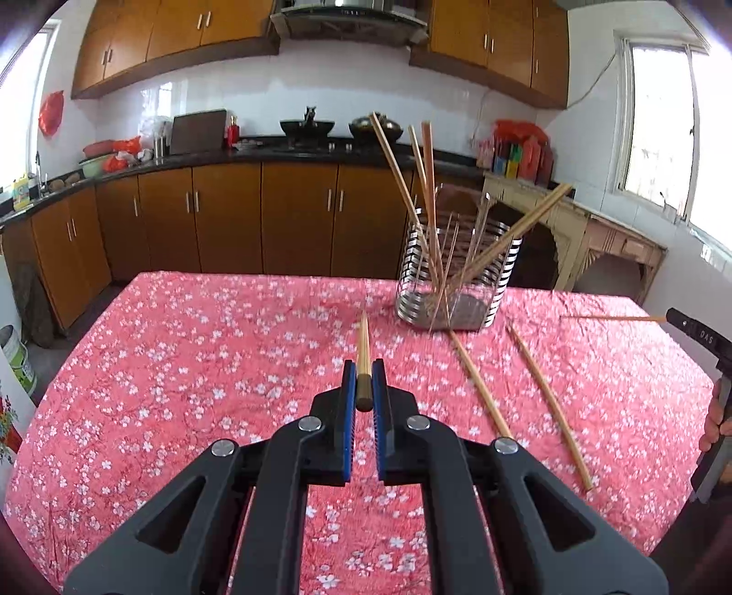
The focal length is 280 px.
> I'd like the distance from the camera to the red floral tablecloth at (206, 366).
Roughly 239 mm.
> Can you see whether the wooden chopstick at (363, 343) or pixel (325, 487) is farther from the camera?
Pixel (325, 487), it's more distant.
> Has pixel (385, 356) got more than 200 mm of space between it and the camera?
Yes
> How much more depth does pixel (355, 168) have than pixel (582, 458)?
Around 1052 mm, I think.
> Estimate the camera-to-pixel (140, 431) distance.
Its depth is about 159 mm.
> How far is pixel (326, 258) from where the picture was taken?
Approximately 1454 mm.
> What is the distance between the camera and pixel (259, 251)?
1370 mm from the camera.
